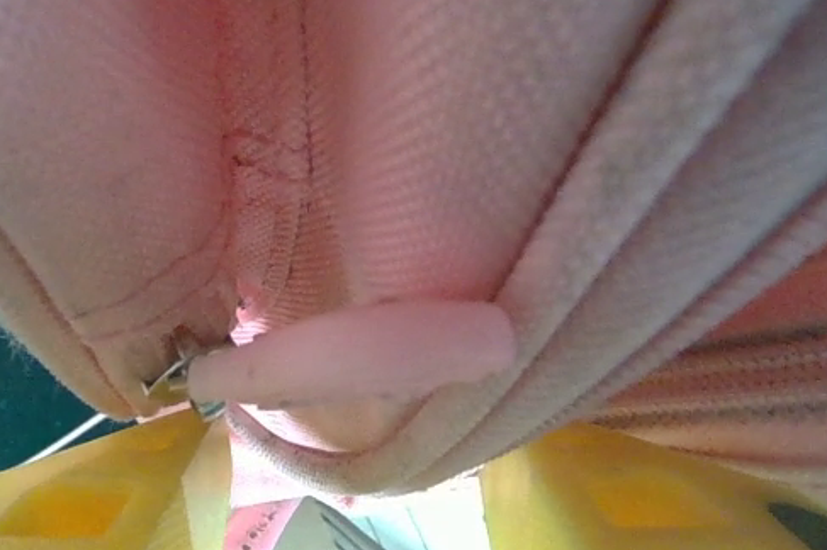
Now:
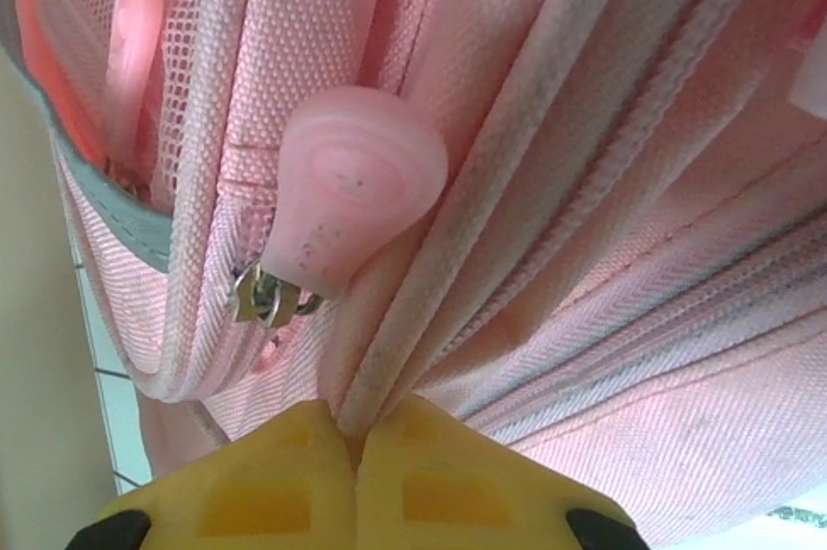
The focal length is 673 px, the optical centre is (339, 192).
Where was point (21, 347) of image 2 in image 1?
hidden
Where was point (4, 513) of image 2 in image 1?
hidden
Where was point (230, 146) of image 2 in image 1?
moved
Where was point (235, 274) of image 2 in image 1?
moved
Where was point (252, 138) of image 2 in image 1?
moved
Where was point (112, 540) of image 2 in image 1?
on the gripper
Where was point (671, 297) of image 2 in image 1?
out of view
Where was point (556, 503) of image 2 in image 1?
on the gripper
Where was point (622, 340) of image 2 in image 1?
out of view
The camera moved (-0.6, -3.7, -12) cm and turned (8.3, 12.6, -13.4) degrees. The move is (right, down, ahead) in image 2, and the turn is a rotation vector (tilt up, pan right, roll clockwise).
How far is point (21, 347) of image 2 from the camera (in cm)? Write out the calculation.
Same point in image 1: hidden, so can't triangulate
Estimated depth ≈ 64.8 cm
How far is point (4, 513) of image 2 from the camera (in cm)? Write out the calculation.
Same point in image 1: hidden, so can't triangulate
Estimated depth ≈ 62.2 cm
